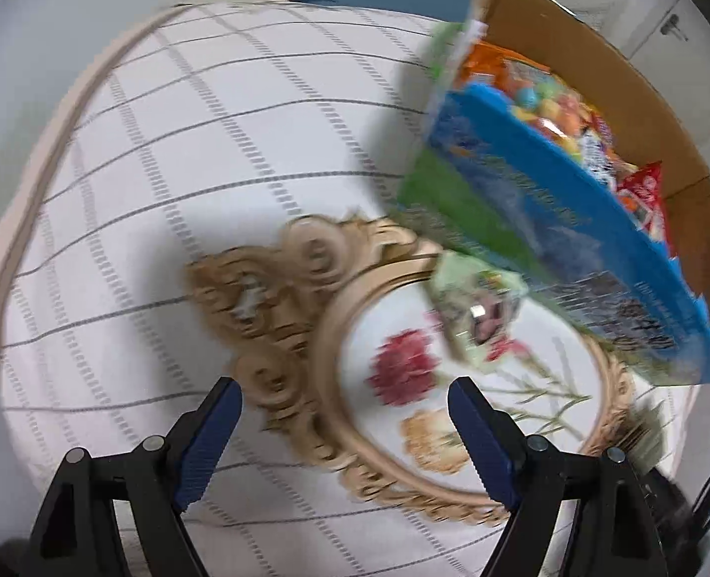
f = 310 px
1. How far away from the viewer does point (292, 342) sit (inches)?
about 6 inches
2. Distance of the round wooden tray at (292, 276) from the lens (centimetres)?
about 16 centimetres
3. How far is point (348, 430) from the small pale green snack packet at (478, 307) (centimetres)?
about 10 centimetres
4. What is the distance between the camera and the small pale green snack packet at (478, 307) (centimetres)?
about 16 centimetres
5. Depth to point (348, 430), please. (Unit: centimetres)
about 16 centimetres
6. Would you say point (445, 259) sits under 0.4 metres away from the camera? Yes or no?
yes
